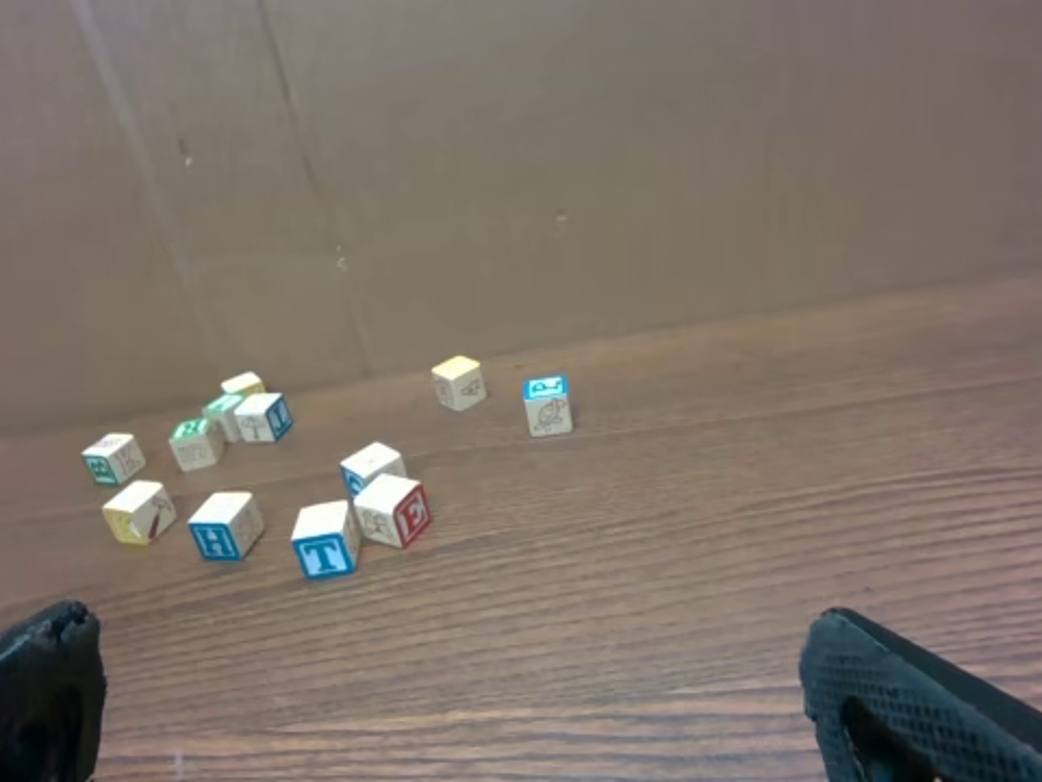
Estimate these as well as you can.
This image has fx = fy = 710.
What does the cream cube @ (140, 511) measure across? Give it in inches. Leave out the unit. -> 1.7
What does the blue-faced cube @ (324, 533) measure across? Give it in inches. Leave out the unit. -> 1.5
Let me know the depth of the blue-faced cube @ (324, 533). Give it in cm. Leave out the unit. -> 39.4
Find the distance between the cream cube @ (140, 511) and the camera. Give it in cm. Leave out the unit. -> 46.9
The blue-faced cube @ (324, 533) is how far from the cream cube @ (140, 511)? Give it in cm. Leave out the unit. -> 15.8
